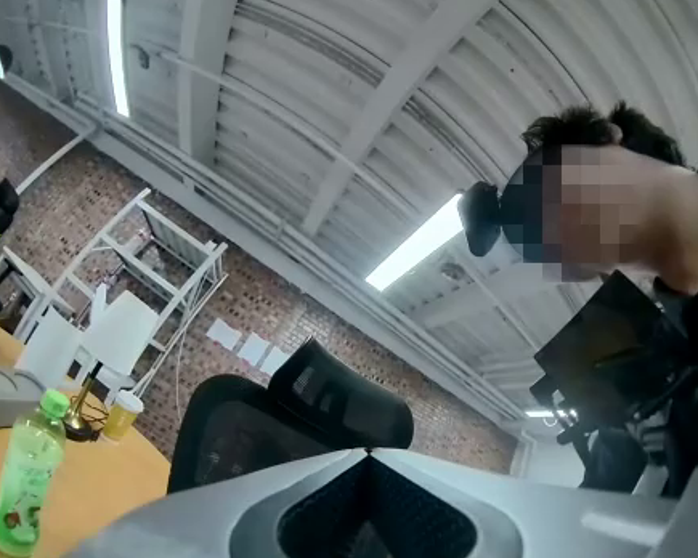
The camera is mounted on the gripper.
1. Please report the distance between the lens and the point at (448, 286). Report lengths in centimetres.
252.2 centimetres
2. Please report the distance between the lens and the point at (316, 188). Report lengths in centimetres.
243.6 centimetres
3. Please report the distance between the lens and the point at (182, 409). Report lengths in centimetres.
176.8 centimetres
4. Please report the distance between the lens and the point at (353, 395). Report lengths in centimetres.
48.1 centimetres
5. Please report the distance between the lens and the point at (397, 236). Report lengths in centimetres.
238.5 centimetres
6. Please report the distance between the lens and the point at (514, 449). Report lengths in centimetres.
315.0 centimetres
